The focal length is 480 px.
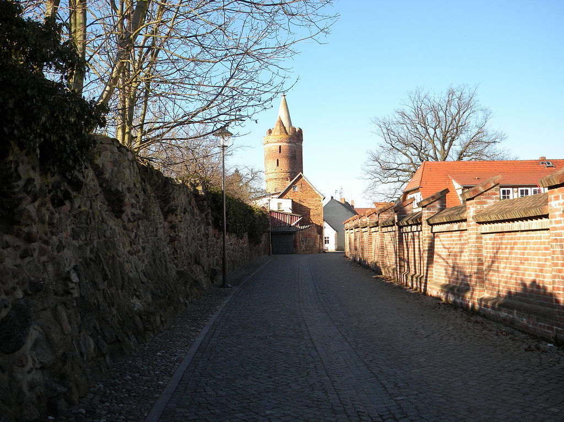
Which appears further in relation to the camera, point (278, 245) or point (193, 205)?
point (278, 245)

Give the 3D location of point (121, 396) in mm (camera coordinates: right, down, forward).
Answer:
(-1654, 1918, 4965)

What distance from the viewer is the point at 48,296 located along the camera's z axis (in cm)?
484

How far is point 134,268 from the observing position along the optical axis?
27.4 ft

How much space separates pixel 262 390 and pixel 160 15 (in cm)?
726

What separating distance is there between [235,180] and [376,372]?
1144 inches

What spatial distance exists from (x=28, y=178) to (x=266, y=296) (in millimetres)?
9538

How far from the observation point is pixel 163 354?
6777 millimetres

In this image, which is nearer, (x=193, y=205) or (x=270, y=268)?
(x=193, y=205)

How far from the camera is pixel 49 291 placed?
4891mm

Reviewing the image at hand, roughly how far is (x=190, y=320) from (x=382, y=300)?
5.08 m

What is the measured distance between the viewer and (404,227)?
15953 millimetres

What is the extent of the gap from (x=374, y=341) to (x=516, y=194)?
28.7 metres

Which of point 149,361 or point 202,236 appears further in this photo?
point 202,236

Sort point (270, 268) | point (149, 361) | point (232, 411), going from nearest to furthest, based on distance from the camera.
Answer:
point (232, 411) → point (149, 361) → point (270, 268)

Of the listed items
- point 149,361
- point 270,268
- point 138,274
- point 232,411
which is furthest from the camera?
point 270,268

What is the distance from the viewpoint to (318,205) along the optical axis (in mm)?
65312

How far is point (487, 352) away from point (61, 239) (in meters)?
5.57

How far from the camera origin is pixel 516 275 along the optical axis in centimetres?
801

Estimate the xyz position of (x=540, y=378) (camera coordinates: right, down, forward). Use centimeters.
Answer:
(282, 183, 526)

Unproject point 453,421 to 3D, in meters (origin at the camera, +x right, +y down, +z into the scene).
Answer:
(1.47, 1.81, 4.14)

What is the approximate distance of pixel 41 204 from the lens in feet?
16.6

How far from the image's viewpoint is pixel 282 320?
9531 mm
